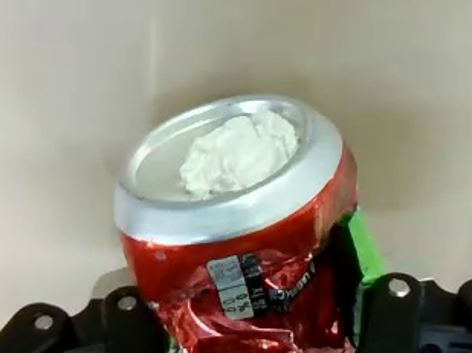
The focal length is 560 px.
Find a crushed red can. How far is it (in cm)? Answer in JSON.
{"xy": [228, 266], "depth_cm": 11.6}
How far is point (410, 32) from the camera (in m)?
0.136
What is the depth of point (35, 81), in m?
0.133
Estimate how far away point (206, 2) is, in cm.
12.9
